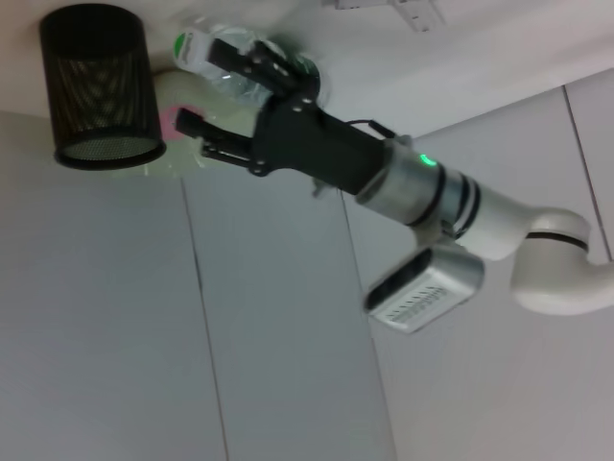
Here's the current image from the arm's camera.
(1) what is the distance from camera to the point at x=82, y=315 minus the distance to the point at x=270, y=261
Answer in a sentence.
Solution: My estimate is -10.3 inches.
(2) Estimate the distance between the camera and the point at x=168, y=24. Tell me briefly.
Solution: Close to 18.9 inches.
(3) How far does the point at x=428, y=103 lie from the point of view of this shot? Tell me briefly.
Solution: Looks like 32.2 inches.
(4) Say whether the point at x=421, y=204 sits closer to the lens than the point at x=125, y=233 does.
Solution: Yes
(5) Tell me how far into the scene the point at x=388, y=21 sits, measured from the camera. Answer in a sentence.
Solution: Its depth is about 21.5 inches.
